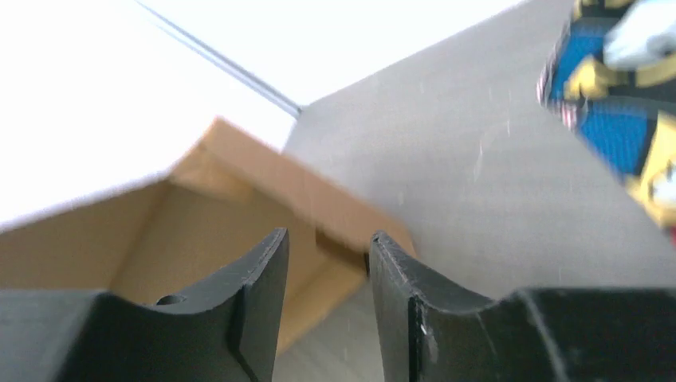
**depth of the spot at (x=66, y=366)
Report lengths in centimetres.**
roughly 3.1 cm

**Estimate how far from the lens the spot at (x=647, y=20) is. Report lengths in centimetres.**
roughly 17.5 cm

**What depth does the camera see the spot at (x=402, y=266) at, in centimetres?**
roughly 9.9 cm

